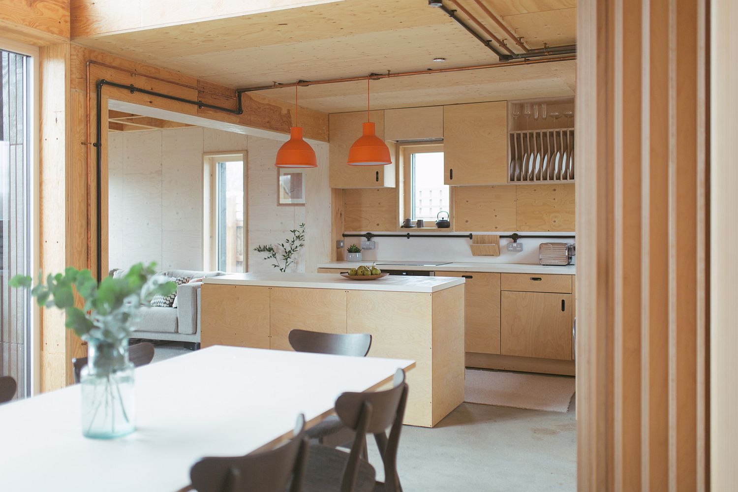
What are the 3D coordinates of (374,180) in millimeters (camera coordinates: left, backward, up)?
(-58, -7023, 669)

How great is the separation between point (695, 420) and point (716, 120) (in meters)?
0.85

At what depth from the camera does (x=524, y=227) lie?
22.2 ft

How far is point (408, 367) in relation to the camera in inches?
104

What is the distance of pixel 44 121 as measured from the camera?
4.18 meters

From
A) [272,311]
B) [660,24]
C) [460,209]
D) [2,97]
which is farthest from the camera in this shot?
[460,209]

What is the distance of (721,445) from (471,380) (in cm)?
406

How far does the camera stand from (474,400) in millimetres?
5094

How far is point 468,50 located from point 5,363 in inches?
138

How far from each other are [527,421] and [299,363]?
2.30m

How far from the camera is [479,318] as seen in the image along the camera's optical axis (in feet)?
20.3

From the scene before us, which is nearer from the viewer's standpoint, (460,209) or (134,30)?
(134,30)

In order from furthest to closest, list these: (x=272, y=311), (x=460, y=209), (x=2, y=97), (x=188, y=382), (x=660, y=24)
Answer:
(x=460, y=209) → (x=272, y=311) → (x=2, y=97) → (x=188, y=382) → (x=660, y=24)

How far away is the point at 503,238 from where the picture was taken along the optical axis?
6.90m

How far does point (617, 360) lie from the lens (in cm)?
208

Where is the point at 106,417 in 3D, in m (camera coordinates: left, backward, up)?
(0.68, -1.78, -0.44)

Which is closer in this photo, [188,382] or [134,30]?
[188,382]

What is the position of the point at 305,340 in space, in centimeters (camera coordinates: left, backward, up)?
(31, -340, -46)

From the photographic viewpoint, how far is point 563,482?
348 centimetres

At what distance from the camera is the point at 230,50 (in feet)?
14.7

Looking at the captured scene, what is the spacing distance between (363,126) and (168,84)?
57.9 inches

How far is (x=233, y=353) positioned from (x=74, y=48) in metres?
2.40

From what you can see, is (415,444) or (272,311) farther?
(272,311)
